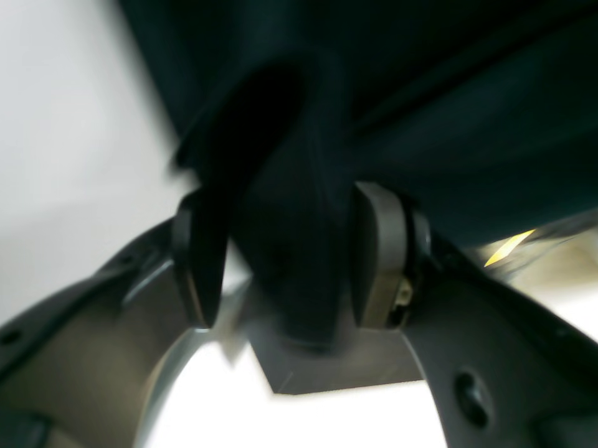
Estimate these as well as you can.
The spot at pixel <108, 207> is at a depth of 189 millimeters.
Out of the spot at pixel <180, 259> and the spot at pixel <12, 27>, the one further from the camera is the spot at pixel <12, 27>.
From the look of it, the spot at pixel <97, 84> is 157 millimeters from the camera.
The spot at pixel <54, 57> sits 153 millimeters from the camera.
The z-distance from the camera to the spot at pixel <137, 169> is 174 millimeters.
